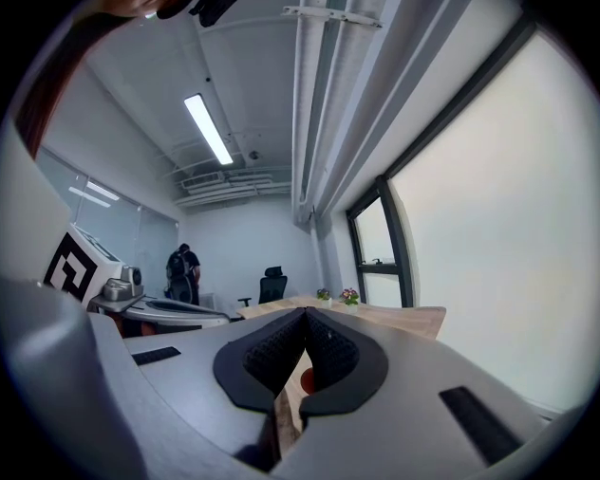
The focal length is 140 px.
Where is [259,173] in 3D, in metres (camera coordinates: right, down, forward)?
(-0.908, -1.494, 2.976)

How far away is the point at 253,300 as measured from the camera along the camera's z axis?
287.2 centimetres

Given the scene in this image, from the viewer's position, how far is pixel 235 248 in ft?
10.086

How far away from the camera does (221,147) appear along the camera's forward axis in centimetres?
177.4

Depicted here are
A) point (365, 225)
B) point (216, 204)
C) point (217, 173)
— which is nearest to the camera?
point (365, 225)

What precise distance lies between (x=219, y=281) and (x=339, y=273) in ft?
8.386

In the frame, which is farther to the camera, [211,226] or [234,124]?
[211,226]

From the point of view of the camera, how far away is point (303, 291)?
296.6 centimetres

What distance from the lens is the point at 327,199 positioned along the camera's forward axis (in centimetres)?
212.5

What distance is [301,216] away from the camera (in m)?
2.881

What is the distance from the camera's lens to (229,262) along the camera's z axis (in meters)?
3.002

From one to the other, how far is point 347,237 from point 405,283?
115.1 centimetres

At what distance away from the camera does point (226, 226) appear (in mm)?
3167

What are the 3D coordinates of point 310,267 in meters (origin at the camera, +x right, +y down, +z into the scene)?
(0.238, 0.614, 3.080)

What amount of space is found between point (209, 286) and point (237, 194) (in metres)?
2.158

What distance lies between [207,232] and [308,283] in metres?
2.637

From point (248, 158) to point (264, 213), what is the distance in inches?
50.03

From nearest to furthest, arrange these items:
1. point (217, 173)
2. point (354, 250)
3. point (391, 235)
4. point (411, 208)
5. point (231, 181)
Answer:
point (411, 208) → point (391, 235) → point (354, 250) → point (217, 173) → point (231, 181)

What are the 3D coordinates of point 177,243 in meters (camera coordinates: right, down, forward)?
(-2.992, 0.080, 2.893)

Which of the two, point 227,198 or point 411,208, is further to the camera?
point 227,198

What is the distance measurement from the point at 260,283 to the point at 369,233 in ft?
6.482

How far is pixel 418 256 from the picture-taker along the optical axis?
97.7 cm

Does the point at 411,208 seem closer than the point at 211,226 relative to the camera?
Yes
